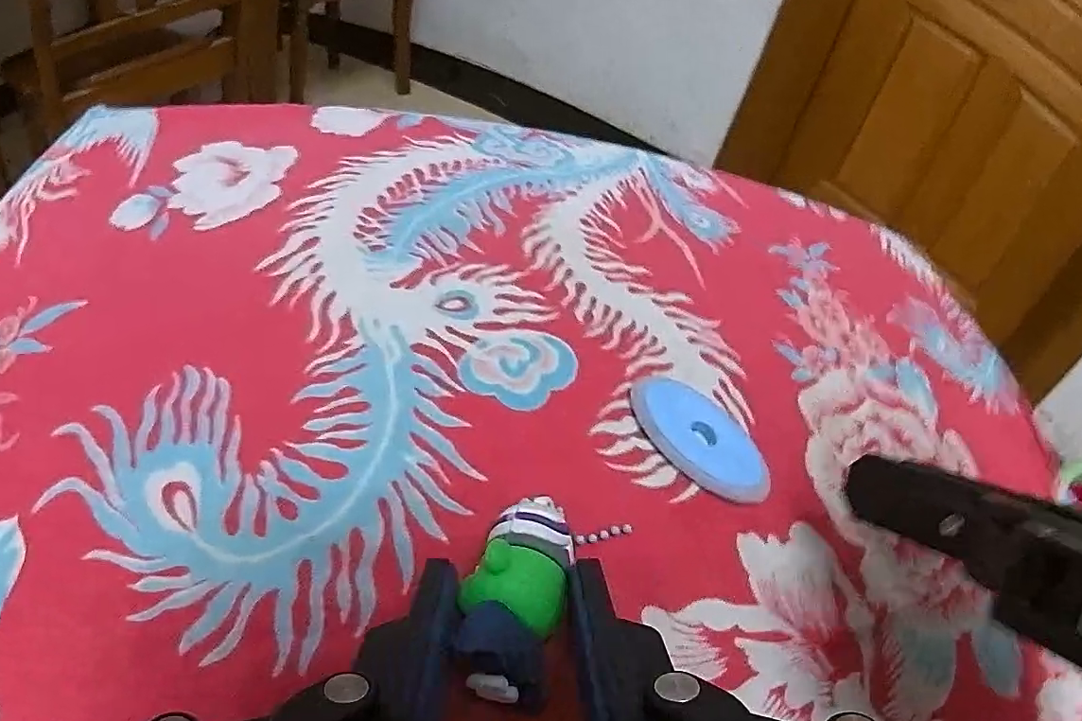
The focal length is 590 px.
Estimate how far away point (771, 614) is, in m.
0.145
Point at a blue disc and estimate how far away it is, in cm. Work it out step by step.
Location: (685, 425)
Edges: (637, 382), (765, 496)
Apparent size = √((765 - 637)² + (496 - 382)²) = 171 px
Real size ≈ 5.4 cm
Depth = focal length · real size / apparent size = 590 · 5.4 / 171 = 18.6 cm
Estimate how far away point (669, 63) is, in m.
1.149
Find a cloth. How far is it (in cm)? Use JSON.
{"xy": [238, 365], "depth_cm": 15.9}
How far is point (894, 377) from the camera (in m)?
0.227
